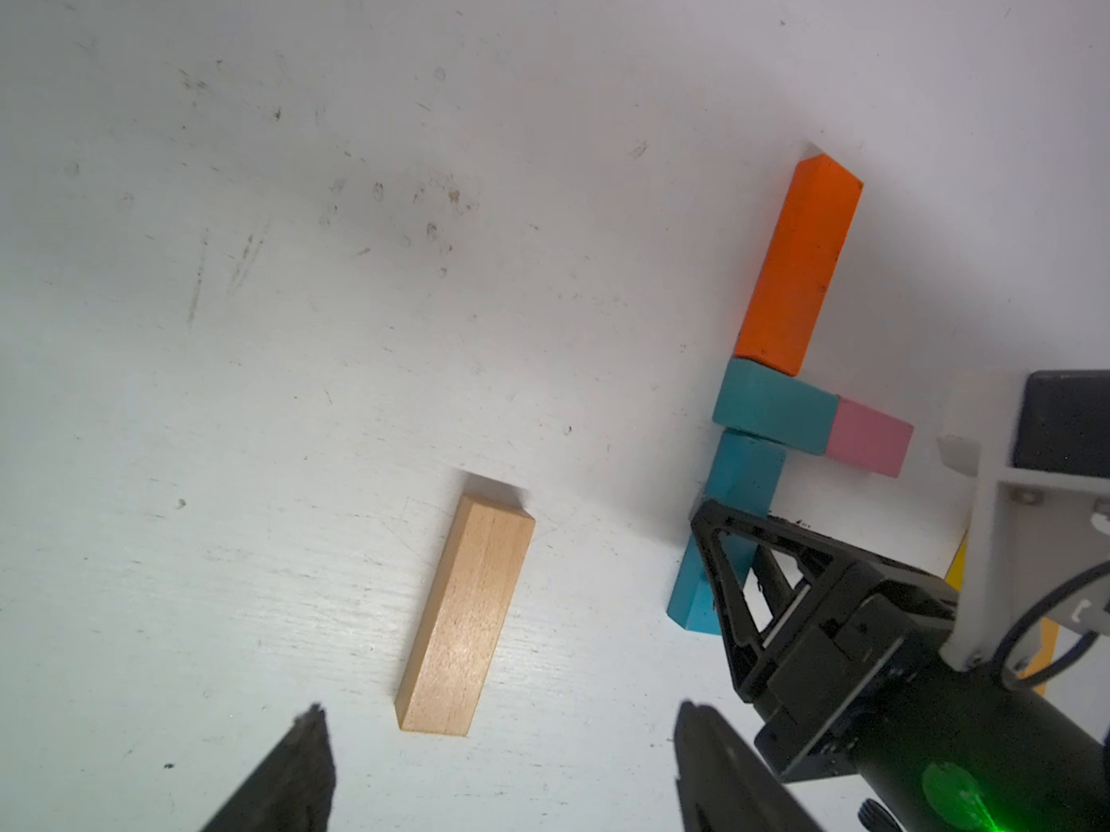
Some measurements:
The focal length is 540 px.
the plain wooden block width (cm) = 3.2
